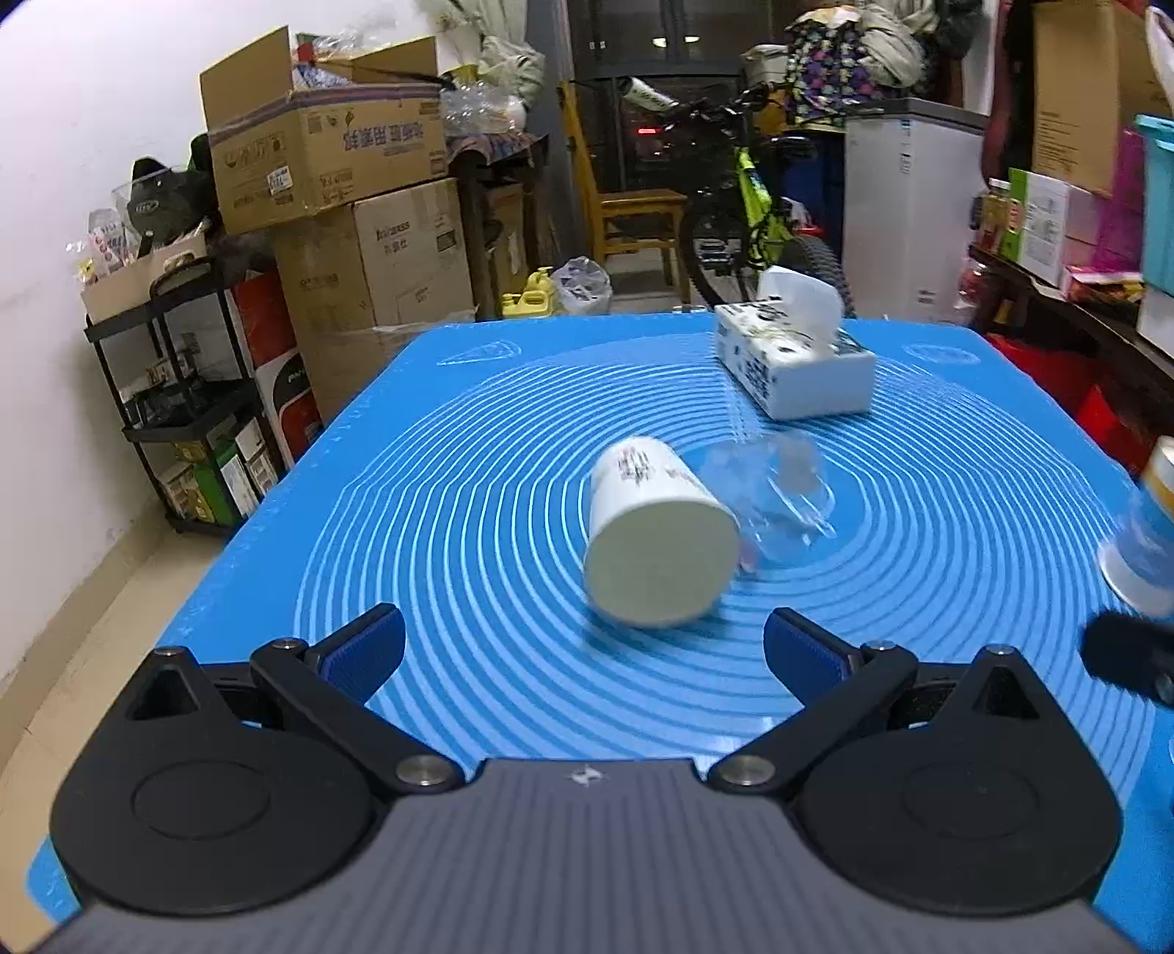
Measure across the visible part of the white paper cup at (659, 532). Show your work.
Physical size ~ 6.6 cm
Edge pixels: (585, 531), (741, 534)
Apparent size = sqrt((741 - 585)**2 + (534 - 531)**2) = 156 px
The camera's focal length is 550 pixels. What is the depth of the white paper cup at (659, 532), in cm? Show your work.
Distance = focal length * physical size / apparent size = 550 * 6.6 / 156 = 23.3 cm
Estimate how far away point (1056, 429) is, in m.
0.350
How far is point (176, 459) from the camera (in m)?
1.021
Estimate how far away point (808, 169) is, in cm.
189.1
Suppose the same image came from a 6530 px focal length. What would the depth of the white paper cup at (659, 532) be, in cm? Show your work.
Distance = focal length * physical size / apparent size = 6530 * 6.6 / 156 = 276.3 cm
